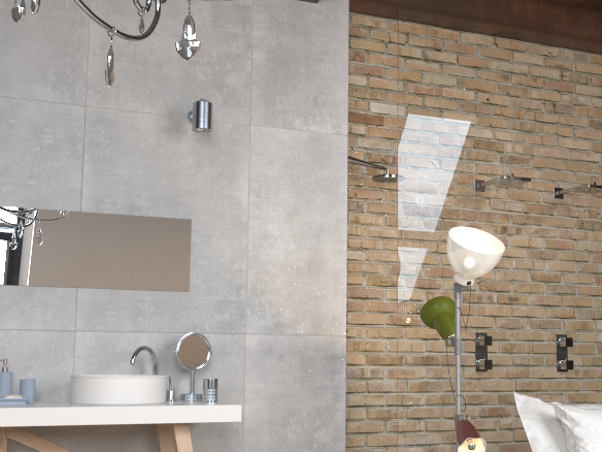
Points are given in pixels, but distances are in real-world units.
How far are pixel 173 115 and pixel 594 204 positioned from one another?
2.33 meters

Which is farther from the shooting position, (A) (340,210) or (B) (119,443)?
(A) (340,210)

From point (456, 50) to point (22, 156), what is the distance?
89.0 inches

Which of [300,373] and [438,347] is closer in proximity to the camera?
[438,347]

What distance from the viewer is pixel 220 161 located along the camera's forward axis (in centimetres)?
490

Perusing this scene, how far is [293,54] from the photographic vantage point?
5.13m

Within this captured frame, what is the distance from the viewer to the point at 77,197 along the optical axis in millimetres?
4621

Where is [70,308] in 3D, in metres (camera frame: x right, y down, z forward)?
(-1.13, 0.40, 4.54)

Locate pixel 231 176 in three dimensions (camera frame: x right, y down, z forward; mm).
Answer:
(-370, -261, 4913)

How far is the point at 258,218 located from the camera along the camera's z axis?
16.2 feet

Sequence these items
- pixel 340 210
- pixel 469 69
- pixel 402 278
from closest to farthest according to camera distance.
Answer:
pixel 402 278 → pixel 469 69 → pixel 340 210

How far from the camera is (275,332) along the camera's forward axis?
4.89 m

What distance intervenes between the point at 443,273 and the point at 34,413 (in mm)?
2034

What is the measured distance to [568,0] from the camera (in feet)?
16.6

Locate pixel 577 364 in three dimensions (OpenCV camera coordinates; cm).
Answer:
(147, 74, 479)

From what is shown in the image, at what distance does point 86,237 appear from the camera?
460cm

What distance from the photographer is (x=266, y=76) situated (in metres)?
5.06

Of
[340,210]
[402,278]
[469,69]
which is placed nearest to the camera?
[402,278]

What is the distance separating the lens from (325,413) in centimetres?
493

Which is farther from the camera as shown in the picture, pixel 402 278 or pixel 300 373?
pixel 300 373

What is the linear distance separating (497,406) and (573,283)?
810 millimetres

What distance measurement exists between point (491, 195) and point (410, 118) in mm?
593

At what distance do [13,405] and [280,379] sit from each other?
1.40 metres
